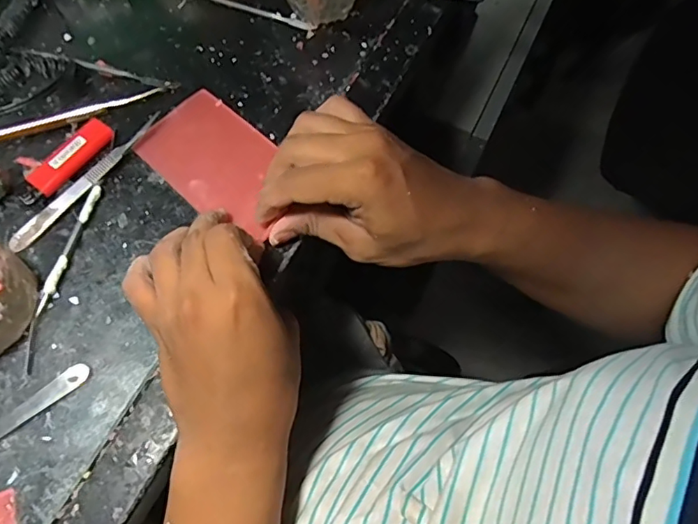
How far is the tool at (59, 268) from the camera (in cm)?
35.2
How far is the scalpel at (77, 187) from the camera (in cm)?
38.2
